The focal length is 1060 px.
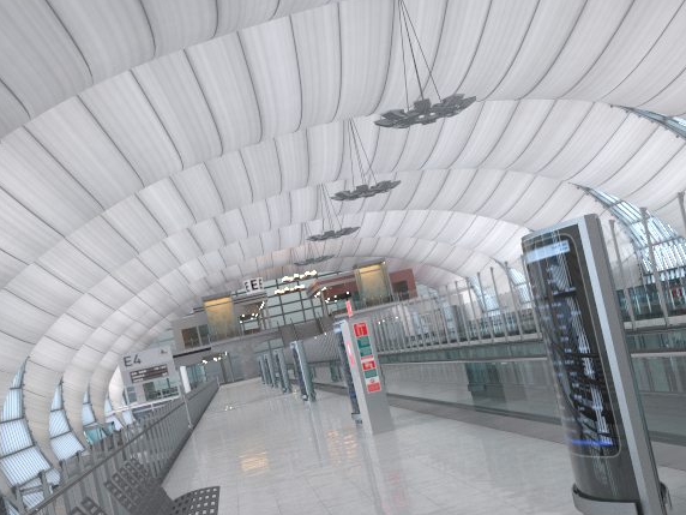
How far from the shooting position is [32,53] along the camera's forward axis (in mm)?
27800

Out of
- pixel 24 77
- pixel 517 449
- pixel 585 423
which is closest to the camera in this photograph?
pixel 585 423

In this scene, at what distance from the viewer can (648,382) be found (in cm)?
832

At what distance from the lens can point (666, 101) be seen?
169 ft

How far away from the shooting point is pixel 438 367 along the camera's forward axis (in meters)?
16.7

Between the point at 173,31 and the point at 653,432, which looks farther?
the point at 173,31

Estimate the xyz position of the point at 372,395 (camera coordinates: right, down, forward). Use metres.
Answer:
(0.46, 2.15, 16.48)

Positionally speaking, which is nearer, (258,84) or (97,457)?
(97,457)

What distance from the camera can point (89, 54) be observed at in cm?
2947

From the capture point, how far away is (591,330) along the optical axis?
19.4 feet

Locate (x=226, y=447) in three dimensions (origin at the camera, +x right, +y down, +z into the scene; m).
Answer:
(-2.33, 3.78, 21.15)

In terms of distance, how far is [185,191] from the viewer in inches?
2453

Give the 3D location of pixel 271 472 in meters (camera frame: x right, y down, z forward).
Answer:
(-0.97, 2.92, 14.35)

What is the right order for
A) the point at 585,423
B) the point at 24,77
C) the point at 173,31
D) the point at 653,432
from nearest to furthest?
the point at 585,423 → the point at 653,432 → the point at 24,77 → the point at 173,31

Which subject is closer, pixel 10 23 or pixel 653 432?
pixel 653 432

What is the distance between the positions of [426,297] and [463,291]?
380 cm

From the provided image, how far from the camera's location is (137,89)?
42.0 m

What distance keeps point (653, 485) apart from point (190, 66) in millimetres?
38036

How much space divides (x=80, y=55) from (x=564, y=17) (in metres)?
23.2

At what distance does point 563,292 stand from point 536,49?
4232 centimetres

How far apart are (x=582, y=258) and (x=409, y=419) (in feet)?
39.6

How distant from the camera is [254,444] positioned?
65.7ft

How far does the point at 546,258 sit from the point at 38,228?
4176 centimetres
